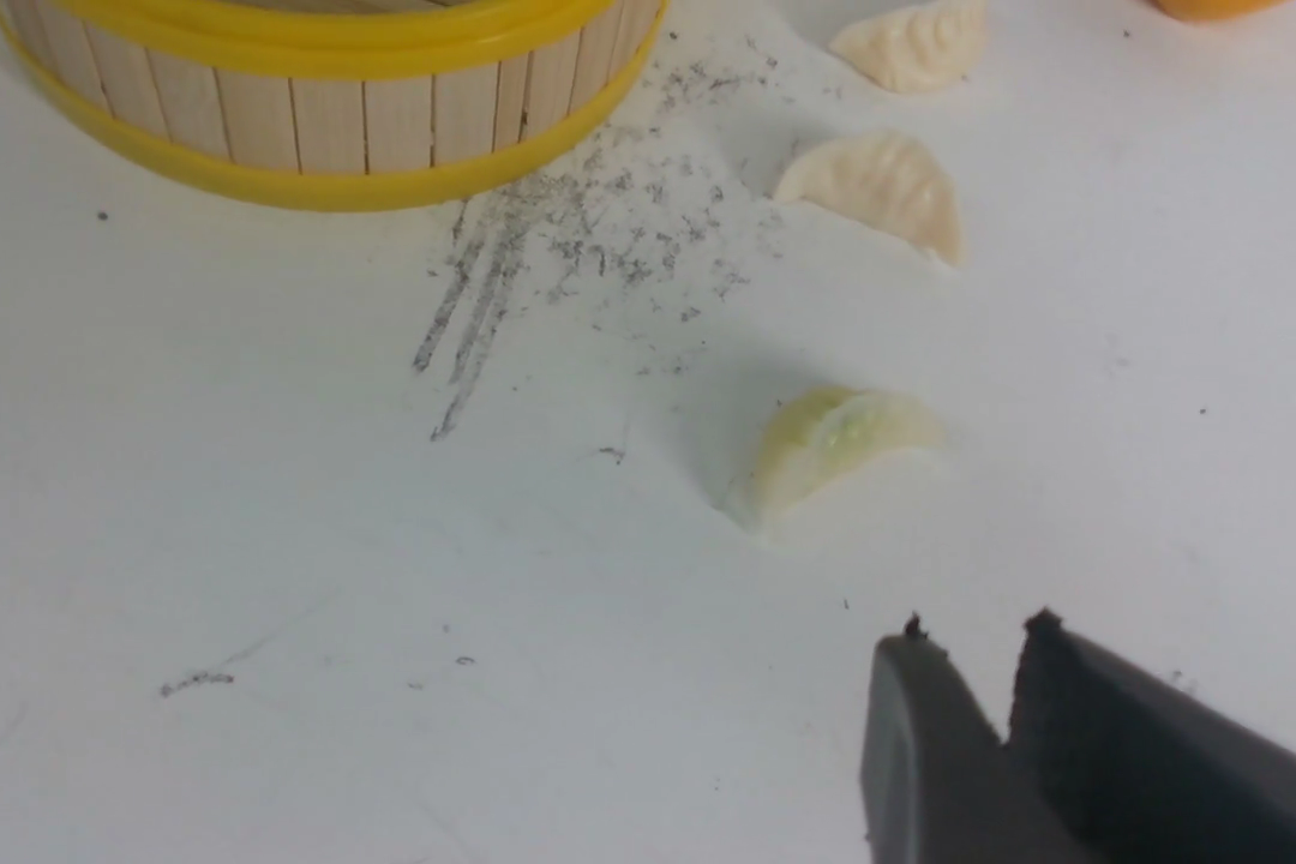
(1) Looking at the picture, what's the actual width of the cream-white dumpling at [871, 175] (cm)? Just the number.
Solution: 2.9
(2) How long is the cream-white dumpling at [871, 175], as best you can tell (cm)? Just the number.
Solution: 5.2
(3) Tell me the distance from the viewpoint to the cream-white dumpling at [871, 175]. In cm, please. Just the number.
Solution: 33.9
